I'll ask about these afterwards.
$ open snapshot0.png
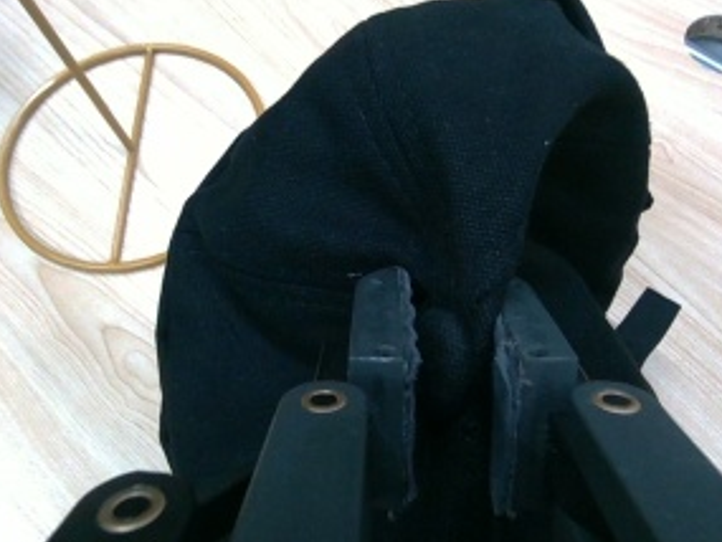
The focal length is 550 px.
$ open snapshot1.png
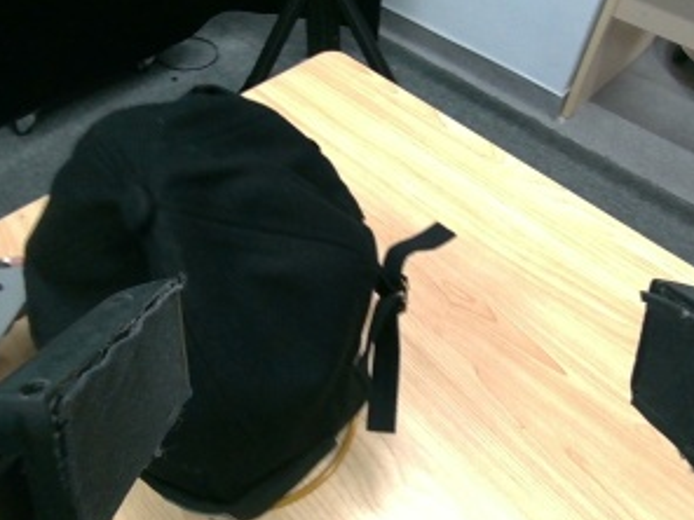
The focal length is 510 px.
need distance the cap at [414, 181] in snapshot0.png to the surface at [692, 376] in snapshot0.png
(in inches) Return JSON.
{"value_in": 9.0}
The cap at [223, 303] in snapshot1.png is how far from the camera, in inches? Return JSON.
{"value_in": 8.4}
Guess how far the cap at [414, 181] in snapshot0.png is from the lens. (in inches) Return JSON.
{"value_in": 4.1}
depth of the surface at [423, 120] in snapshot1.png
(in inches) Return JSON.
{"value_in": 24.1}
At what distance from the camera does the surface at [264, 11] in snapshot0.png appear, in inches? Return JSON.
{"value_in": 14.7}
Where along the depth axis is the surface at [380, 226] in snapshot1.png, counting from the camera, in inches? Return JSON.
{"value_in": 20.2}
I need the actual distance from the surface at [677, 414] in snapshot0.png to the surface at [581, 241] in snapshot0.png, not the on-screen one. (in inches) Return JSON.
{"value_in": 5.6}
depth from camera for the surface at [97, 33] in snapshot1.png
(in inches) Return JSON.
{"value_in": 58.2}
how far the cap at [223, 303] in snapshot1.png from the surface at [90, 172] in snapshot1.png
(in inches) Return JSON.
{"value_in": 3.2}
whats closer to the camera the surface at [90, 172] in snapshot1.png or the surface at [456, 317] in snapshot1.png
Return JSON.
{"value": "surface at [90, 172] in snapshot1.png"}
